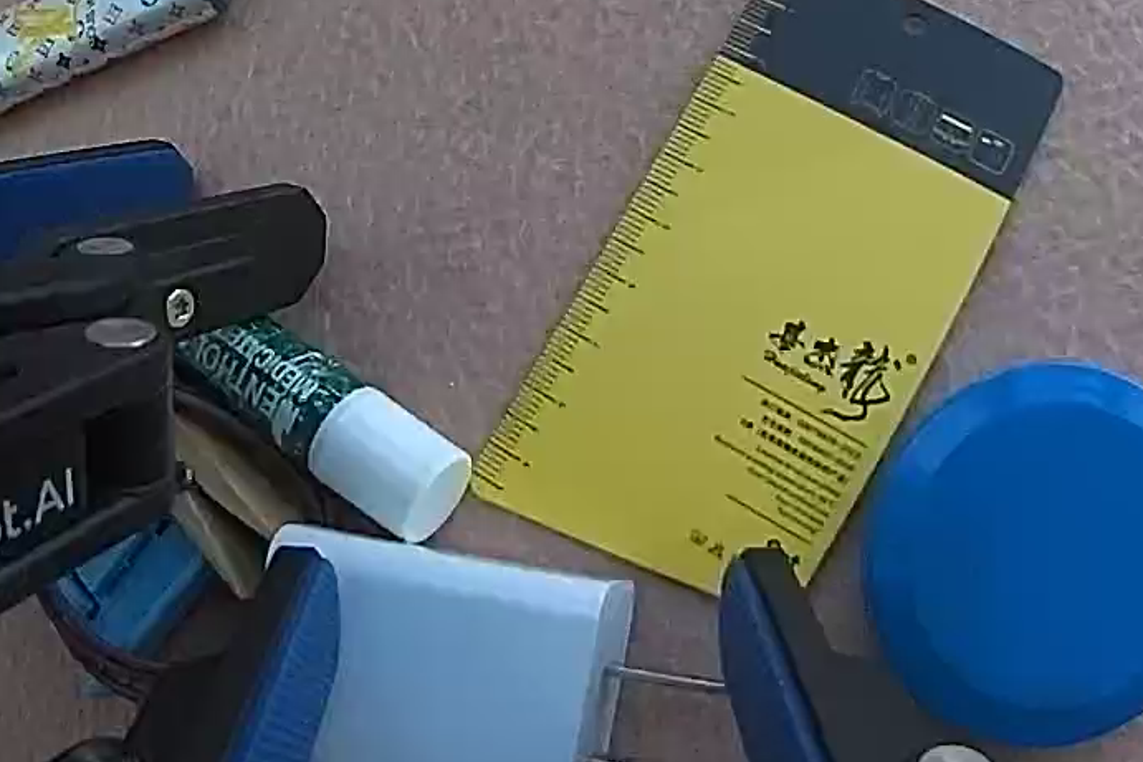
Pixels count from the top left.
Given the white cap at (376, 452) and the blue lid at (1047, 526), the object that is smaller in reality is the white cap.
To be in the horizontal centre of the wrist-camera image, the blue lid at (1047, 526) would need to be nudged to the left.
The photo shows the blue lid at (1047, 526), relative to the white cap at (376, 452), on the right.
